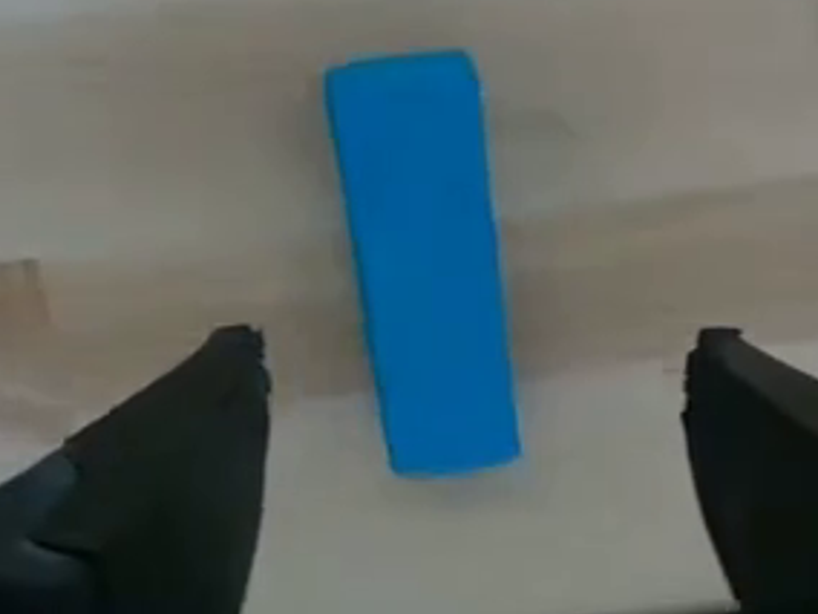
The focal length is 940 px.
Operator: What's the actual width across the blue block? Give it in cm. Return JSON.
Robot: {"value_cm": 2.5}
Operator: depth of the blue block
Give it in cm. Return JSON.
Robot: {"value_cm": 15.5}
